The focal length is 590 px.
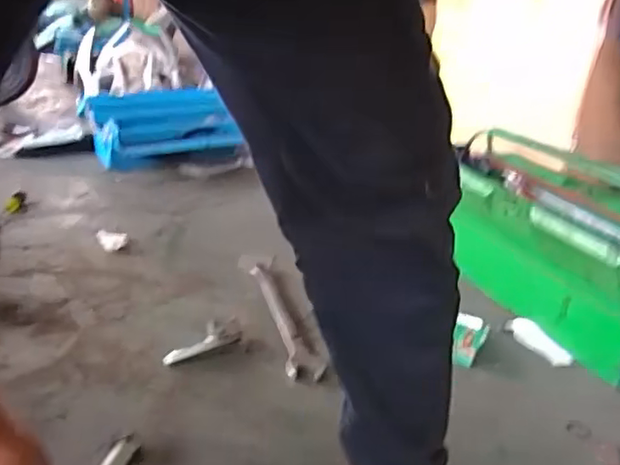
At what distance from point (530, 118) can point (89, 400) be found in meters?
1.318

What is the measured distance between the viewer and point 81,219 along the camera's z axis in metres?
1.537

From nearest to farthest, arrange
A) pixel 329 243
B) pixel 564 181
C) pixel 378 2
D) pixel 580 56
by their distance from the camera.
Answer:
pixel 378 2
pixel 329 243
pixel 564 181
pixel 580 56

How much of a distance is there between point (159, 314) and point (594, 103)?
113.2 centimetres

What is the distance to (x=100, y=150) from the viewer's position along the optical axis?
5.891ft

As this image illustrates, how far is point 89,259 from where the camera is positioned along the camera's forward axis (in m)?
1.259

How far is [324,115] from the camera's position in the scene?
0.486 m

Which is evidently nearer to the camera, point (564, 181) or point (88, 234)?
point (564, 181)

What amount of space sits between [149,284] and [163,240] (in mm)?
213

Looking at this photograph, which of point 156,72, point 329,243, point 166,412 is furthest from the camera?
point 156,72

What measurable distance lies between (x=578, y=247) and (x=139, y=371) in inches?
28.78

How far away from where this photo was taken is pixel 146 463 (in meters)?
0.737

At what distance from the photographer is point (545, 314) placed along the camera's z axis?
1.130m

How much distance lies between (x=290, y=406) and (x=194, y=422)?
6.01 inches

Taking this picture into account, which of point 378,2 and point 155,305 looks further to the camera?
point 155,305

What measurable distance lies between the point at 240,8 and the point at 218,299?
833 millimetres

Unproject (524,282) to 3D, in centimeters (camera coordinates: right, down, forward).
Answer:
(39.1, 9.6, 117.5)

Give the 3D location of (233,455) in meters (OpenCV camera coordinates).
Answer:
(-0.108, 0.307, 0.795)

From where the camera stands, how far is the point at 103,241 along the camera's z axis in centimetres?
129.8

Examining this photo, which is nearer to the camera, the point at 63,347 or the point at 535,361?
the point at 63,347

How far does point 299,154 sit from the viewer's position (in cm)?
50.0

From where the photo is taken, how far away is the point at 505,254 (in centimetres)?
122.0

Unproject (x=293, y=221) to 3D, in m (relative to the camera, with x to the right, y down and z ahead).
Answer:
(-0.017, -0.009, 0.537)
